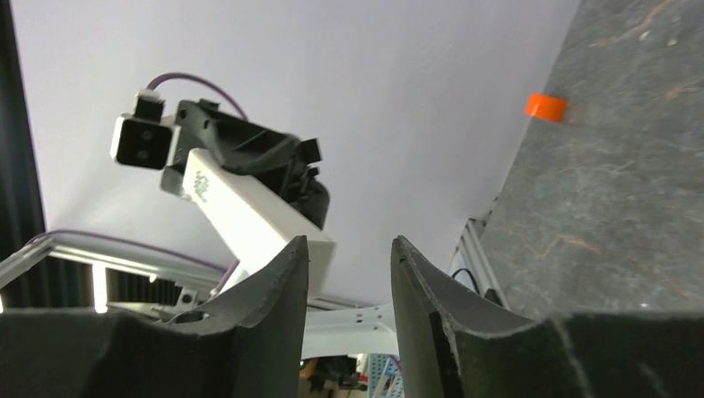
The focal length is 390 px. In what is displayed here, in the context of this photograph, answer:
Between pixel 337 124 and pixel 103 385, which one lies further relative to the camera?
pixel 337 124

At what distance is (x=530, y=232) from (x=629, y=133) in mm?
200

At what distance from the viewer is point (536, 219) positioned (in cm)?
55.2

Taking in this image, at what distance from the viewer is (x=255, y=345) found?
0.210 ft

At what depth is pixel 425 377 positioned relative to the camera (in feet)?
0.244

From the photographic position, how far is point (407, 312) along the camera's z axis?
0.099 m

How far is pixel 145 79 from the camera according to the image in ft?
2.398

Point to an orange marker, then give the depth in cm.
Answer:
(546, 106), 54.6 cm

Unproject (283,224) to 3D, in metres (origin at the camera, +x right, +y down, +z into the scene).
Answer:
(-0.032, 0.012, 0.181)

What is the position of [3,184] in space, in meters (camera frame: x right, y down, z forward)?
(-1.856, -0.079, 2.057)

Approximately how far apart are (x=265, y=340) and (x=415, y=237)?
2.621 ft

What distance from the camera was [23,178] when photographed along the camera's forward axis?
6.772 feet

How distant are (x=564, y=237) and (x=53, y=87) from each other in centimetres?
92.2

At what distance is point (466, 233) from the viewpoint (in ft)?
2.656

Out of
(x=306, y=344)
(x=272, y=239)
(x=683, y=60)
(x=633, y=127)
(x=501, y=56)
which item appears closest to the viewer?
(x=272, y=239)

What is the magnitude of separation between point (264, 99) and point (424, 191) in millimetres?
367

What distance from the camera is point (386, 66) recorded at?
69.8 cm
